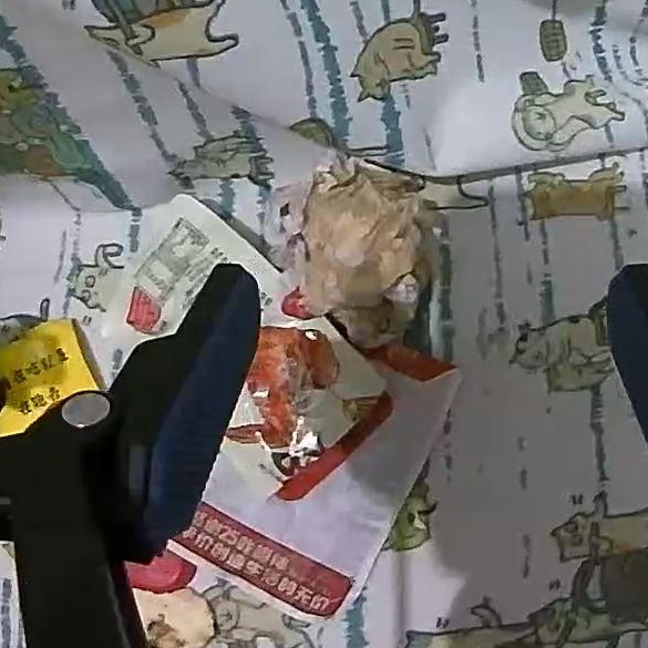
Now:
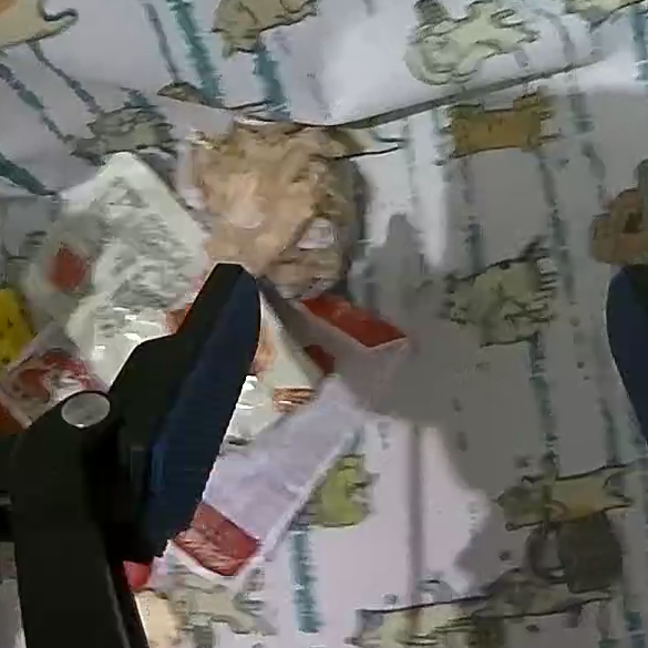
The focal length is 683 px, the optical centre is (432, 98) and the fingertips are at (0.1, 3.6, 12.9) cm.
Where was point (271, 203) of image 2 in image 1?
[377, 243]
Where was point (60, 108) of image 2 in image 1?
[172, 126]
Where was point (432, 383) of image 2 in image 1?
[499, 423]
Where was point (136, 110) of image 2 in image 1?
[242, 140]
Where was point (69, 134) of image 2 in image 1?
[173, 153]
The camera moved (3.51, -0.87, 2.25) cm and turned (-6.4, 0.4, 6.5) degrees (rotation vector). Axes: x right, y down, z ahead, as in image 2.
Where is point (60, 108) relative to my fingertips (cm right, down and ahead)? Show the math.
Same point in image 1: (172, 126)
Lens distortion: too large to triangulate
Estimated depth ~ 21.8 cm
Right of the camera ~ -13.3 cm
Down from the camera ~ 0.4 cm
From the fingertips = (right, down, depth) - fingertips = (-13.3, 0.4, 21.8) - (0.1, 3.6, 12.9) = (-13.4, -3.2, 8.9) cm
Would the fingertips close on that exact spot? no
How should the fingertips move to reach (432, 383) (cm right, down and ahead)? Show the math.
Same point in image 1: (499, 423)
Lens distortion: too large to triangulate
Estimated depth ~ 22.1 cm
Right of the camera ~ 0.0 cm
Down from the camera ~ 9.9 cm
From the fingertips = (right, down, depth) - fingertips = (0.0, 9.9, 22.1) - (0.1, 3.6, 12.9) = (-0.1, 6.3, 9.2) cm
Would the fingertips close on that exact spot? no
